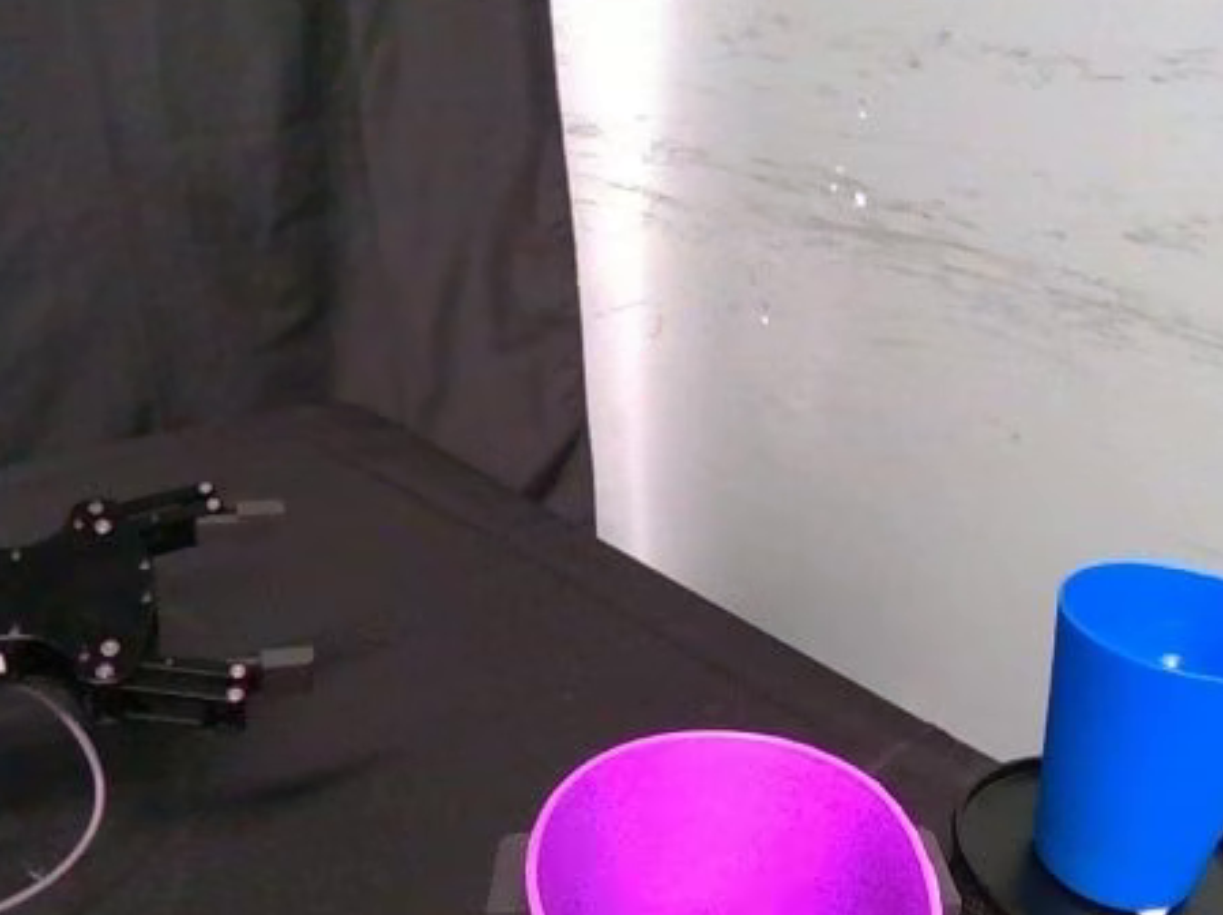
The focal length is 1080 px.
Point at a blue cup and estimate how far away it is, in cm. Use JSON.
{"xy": [1180, 758], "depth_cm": 26.4}
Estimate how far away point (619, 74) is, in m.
0.966
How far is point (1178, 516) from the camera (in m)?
0.682
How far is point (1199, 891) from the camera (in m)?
0.302
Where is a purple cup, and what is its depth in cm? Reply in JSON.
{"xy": [734, 900], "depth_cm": 16.9}
